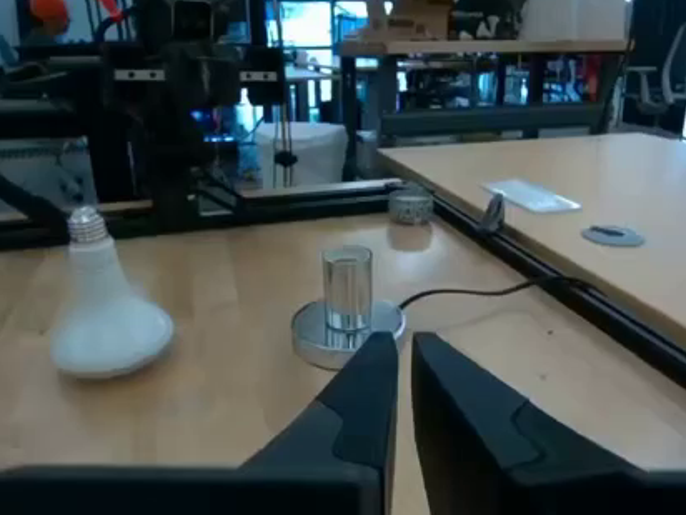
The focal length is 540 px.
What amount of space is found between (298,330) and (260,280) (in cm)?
14.6

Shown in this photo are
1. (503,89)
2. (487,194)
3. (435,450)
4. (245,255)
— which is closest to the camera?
(435,450)

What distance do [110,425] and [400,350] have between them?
0.33 m

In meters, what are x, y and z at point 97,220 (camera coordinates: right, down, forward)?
(-0.177, -0.026, 0.393)

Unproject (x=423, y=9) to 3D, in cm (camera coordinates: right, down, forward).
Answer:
(34.5, -105.9, 230.8)

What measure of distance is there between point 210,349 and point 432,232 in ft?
1.21

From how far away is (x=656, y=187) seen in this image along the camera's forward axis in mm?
932

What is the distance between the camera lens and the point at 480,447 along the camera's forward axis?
6.3cm

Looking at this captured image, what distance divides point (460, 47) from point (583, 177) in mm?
1544

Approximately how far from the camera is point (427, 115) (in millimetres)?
2470

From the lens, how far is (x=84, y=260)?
0.39 metres

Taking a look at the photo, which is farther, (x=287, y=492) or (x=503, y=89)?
(x=503, y=89)

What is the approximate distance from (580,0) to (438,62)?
0.68 m

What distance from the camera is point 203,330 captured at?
48.8 centimetres

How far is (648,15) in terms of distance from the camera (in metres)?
4.16

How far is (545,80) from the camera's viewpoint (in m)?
3.00

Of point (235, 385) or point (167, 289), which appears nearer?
point (235, 385)

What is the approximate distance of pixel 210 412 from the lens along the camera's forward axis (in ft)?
1.24

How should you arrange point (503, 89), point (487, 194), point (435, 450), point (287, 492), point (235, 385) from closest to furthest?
1. point (287, 492)
2. point (435, 450)
3. point (235, 385)
4. point (487, 194)
5. point (503, 89)

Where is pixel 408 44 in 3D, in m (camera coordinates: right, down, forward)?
(0.274, -0.886, 2.251)

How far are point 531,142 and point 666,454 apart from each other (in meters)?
1.19

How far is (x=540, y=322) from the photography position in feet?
1.60

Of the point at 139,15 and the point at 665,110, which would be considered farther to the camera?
the point at 665,110
